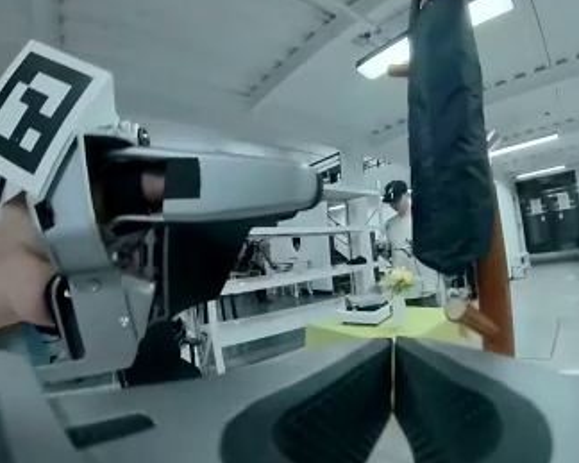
please estimate depth for the umbrella near (x=447, y=147)
a) 0.04 m
b) 0.02 m
c) 0.08 m
d) 0.16 m
d)
what's the real distance the spot at (x=238, y=104) to the umbrella near (x=447, y=147)
a) 2.95 m
b) 4.87 m
c) 8.02 m
a)
I want to know how far the spot at (x=501, y=84) is from the camera.
a) 0.92 m
b) 1.99 m
b)
